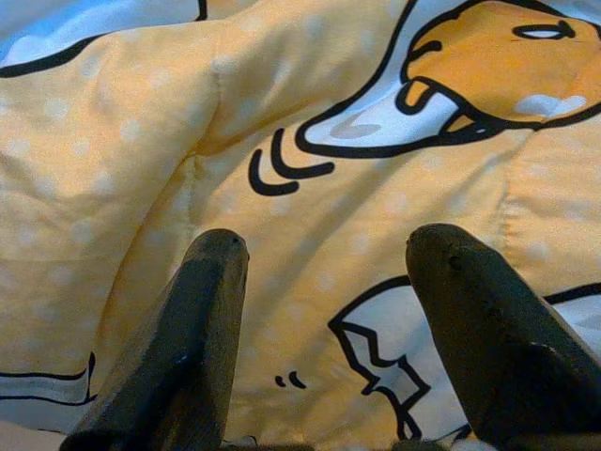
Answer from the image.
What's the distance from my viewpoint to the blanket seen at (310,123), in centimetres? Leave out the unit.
20.7
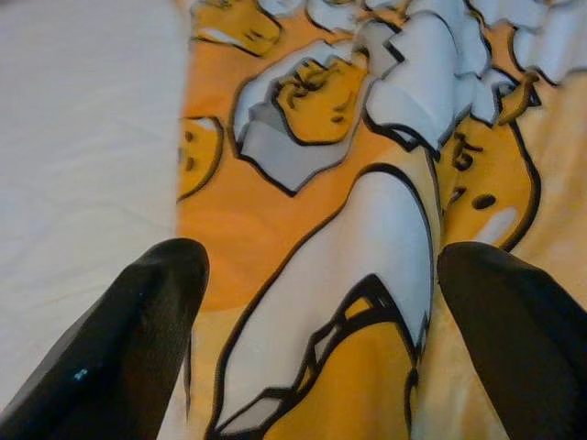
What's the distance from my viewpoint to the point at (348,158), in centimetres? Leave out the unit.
25.7
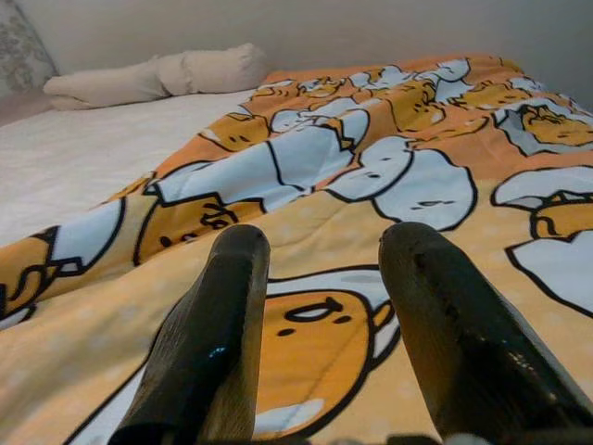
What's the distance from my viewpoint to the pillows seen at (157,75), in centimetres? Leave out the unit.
129.6
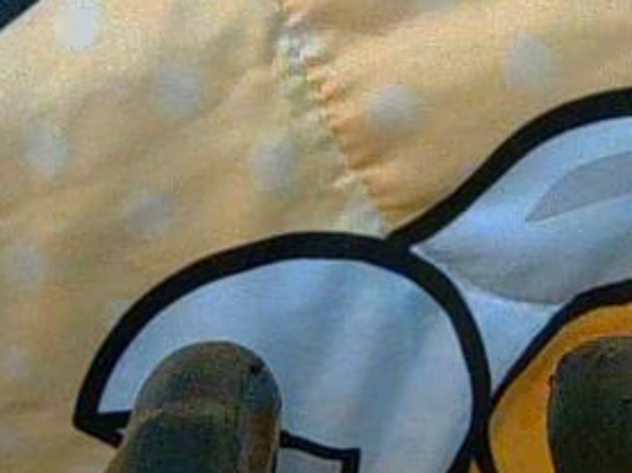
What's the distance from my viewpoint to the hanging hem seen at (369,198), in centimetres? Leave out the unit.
21.2
